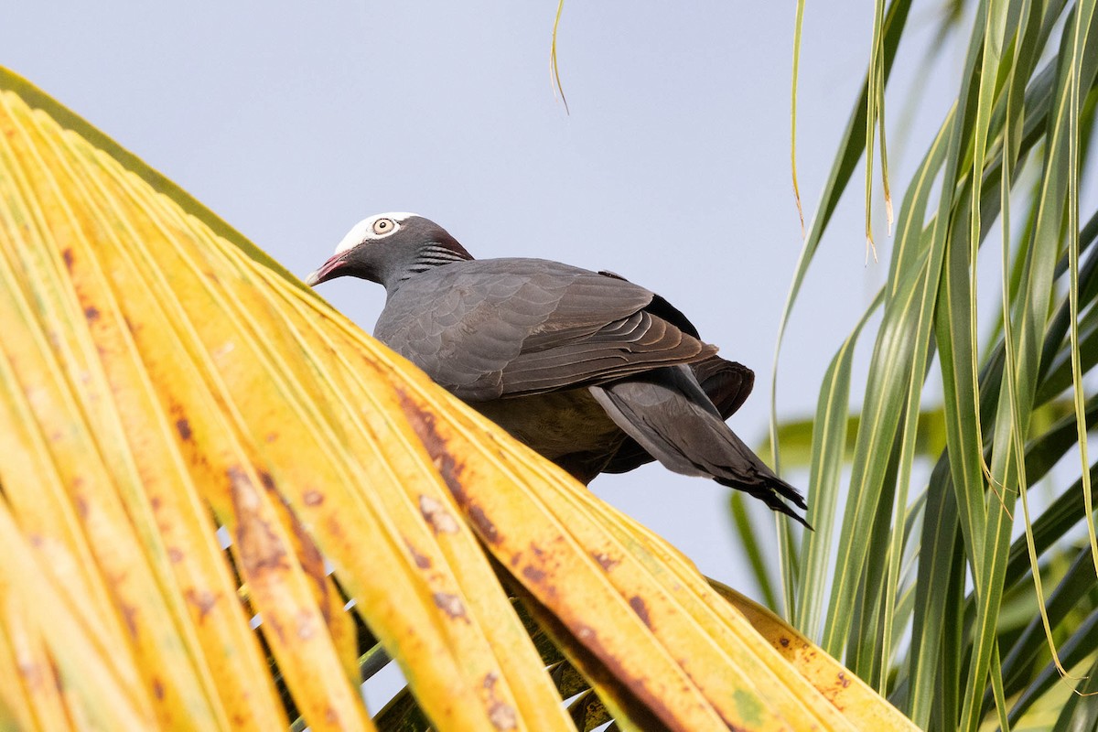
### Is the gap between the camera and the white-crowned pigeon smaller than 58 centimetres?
nope

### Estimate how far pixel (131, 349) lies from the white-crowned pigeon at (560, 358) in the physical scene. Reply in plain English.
A straight line from the white-crowned pigeon at (560, 358) to pixel (131, 349) would be 45.3 centimetres long.

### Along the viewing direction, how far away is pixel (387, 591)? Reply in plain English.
Along the camera's viewing axis, pixel (387, 591) is 49.2 centimetres out.

